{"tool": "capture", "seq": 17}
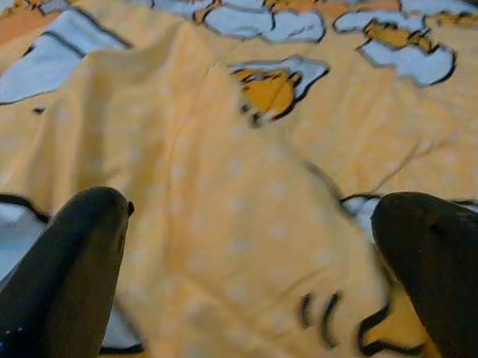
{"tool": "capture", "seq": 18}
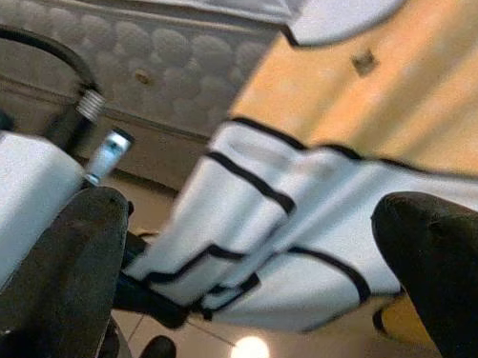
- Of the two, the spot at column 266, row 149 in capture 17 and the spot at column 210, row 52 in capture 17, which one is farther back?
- The spot at column 210, row 52 in capture 17.
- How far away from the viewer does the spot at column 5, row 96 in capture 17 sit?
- 318 millimeters.
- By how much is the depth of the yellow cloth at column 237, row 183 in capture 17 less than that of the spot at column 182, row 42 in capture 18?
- 287 millimeters.
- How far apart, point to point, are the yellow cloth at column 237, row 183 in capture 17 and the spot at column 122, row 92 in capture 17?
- 136 millimeters.
